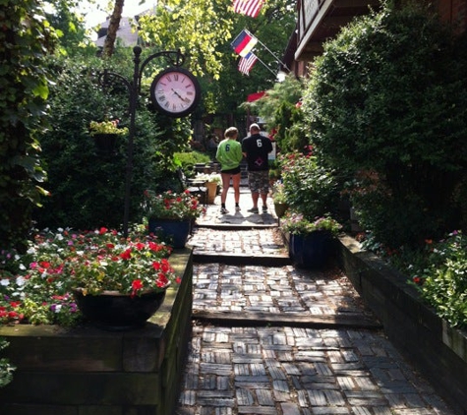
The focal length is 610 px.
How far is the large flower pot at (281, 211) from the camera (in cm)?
1143.8
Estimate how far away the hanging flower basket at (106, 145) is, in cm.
641.8
